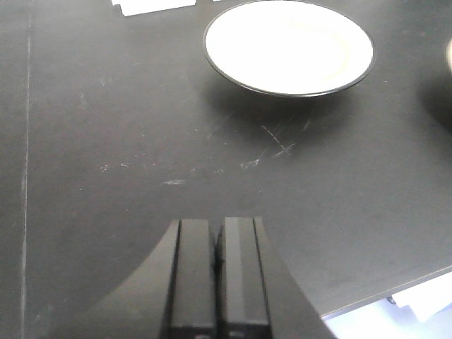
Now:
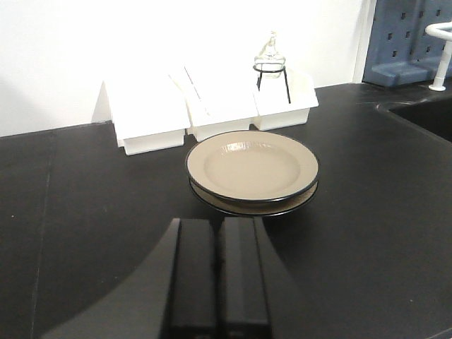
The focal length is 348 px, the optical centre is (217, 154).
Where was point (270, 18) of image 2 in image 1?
out of view
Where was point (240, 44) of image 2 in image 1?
out of view
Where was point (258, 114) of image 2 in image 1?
out of view
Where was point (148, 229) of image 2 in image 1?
[156, 116]
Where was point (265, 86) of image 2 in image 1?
out of view
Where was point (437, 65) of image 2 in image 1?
out of view
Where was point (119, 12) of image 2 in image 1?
out of view
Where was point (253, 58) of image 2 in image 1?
out of view
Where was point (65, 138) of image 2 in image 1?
out of view
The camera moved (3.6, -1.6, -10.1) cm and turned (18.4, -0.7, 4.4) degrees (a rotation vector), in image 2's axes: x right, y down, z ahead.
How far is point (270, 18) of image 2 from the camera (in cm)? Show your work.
In image 1: out of view, so can't triangulate
Depth by eye ≈ 92.7 cm
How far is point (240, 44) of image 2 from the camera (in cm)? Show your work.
In image 1: out of view, so can't triangulate
Depth by eye ≈ 93.9 cm
